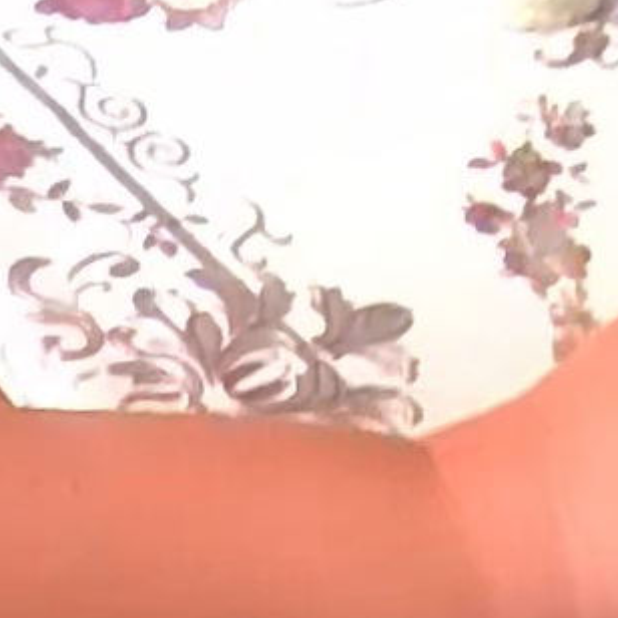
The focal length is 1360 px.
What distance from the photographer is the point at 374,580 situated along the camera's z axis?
240 millimetres

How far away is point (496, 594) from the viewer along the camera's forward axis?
23.9cm

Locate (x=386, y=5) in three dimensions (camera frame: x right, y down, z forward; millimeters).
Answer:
(35, -138, 623)

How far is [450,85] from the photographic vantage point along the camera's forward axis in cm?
56.8

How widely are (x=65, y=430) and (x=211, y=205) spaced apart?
10.21 inches

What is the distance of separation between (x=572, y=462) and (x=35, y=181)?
0.32 m

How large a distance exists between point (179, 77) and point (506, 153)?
0.14m

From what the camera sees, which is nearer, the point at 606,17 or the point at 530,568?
the point at 530,568

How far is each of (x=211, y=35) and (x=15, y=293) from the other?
183 millimetres

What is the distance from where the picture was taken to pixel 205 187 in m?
0.52

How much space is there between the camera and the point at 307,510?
24.2 centimetres

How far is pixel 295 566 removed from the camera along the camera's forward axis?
24.0cm

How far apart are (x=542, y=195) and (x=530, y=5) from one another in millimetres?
124

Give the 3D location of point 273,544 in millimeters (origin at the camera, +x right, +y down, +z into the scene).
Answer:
(-6, 42, 240)

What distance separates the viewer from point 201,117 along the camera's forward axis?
0.55 metres

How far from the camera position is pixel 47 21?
594 mm

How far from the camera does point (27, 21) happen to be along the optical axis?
59.4 cm

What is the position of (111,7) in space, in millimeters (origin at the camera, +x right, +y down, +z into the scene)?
(-87, -133, 607)

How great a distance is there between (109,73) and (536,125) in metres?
0.18
